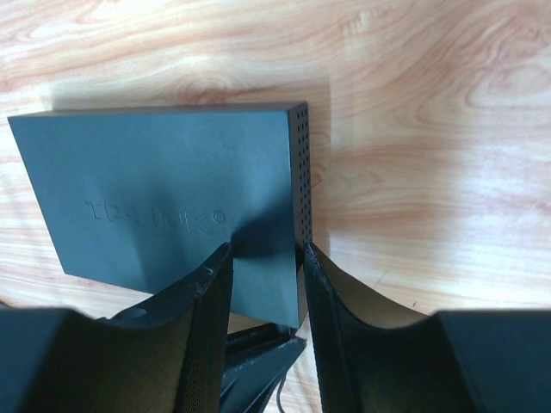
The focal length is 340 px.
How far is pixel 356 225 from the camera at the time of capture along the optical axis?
15.1cm

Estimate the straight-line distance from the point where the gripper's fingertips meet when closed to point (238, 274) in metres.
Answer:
0.020

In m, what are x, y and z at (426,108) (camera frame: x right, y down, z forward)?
(0.057, -0.035, 0.122)

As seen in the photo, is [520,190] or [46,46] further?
[46,46]

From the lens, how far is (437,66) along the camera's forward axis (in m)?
0.115

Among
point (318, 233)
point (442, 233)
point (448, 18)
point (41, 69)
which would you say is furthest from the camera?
point (41, 69)

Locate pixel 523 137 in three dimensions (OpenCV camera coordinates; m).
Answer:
(0.087, -0.023, 0.114)

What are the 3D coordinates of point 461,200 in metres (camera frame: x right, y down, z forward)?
(0.075, -0.002, 0.130)

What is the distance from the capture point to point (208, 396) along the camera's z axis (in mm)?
88

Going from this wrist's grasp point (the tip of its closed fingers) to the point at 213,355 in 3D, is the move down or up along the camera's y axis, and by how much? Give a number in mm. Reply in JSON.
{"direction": "down", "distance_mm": 22}

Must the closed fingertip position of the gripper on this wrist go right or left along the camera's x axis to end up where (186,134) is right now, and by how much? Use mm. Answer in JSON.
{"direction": "left", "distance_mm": 34}

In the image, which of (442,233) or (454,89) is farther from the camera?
(442,233)

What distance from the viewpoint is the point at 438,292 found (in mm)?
148

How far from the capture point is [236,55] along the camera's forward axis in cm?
14.1

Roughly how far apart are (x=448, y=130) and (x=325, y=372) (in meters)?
0.094

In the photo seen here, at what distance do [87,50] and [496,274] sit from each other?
8.60 inches

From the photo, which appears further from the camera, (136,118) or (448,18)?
(136,118)

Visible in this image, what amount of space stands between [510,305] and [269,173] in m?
0.115

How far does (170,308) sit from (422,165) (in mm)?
106

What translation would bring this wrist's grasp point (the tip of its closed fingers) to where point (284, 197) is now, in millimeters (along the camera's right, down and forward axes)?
(6, -23, -19)

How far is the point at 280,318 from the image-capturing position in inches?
6.17

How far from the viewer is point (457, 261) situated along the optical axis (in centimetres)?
14.0

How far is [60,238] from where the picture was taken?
19.7 cm

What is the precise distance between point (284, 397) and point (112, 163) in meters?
0.180

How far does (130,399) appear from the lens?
4.8 cm

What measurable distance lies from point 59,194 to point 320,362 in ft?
0.530

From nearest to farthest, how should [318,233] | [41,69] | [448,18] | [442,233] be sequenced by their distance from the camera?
[448,18] < [442,233] < [318,233] < [41,69]
